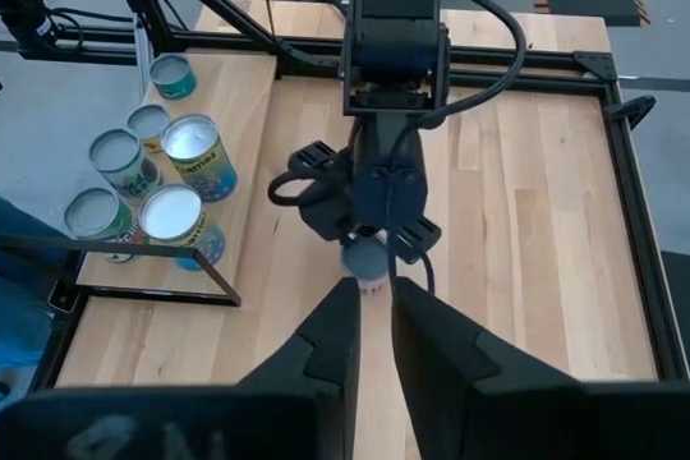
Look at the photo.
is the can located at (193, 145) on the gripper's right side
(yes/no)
no
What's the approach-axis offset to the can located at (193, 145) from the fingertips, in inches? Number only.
15
